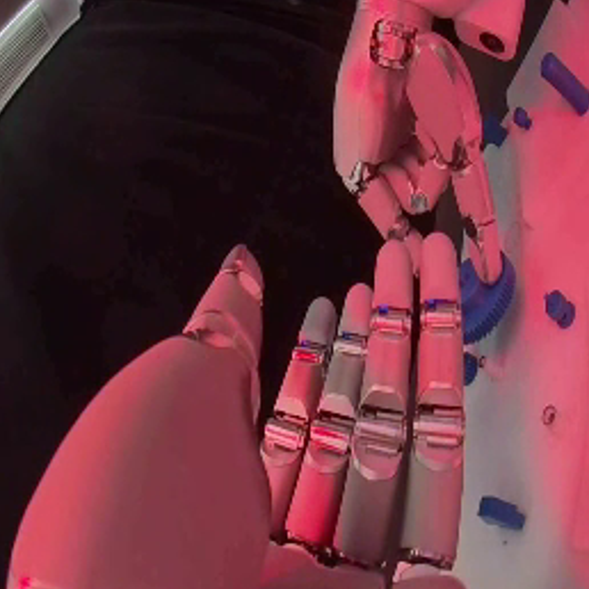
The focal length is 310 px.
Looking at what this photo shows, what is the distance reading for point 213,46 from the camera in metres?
0.958

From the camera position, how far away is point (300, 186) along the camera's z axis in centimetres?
80.6

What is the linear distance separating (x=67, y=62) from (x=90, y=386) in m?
1.030

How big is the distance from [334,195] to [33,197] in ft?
2.712

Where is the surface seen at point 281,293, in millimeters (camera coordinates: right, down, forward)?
(-28, -2, 696)

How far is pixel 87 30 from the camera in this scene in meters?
0.945

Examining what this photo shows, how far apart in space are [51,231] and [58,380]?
1.079 feet

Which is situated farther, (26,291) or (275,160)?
(275,160)

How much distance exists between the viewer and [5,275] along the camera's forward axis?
0.563m

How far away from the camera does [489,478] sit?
0.150 metres

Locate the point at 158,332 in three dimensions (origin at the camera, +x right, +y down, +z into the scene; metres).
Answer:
(-0.284, 0.059, 0.608)

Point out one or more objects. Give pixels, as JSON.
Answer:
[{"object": "gear", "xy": [485, 295]}]

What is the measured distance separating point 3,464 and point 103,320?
353mm

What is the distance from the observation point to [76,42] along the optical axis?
914 millimetres

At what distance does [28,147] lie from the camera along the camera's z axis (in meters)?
0.708

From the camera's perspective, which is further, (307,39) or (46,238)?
(307,39)

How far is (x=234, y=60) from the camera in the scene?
3.091 ft
